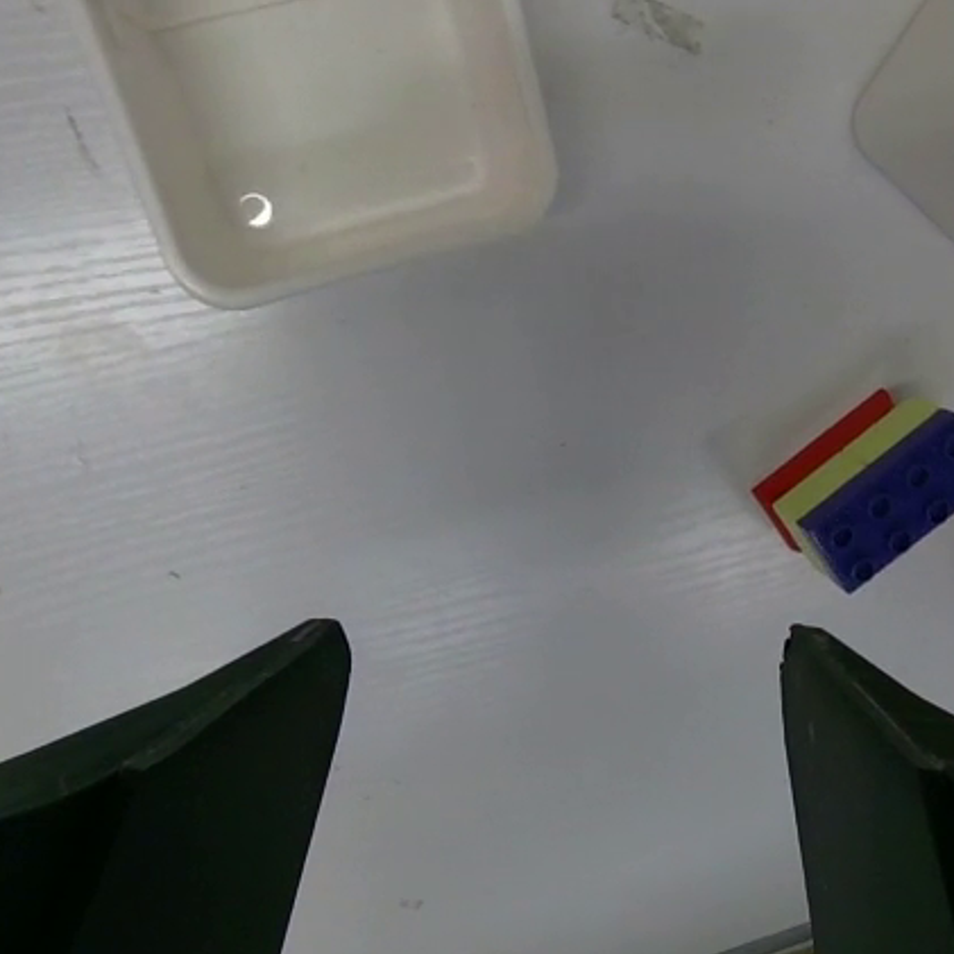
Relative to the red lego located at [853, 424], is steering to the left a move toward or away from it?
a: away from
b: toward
a
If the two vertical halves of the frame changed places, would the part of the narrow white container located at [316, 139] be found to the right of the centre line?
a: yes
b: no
a
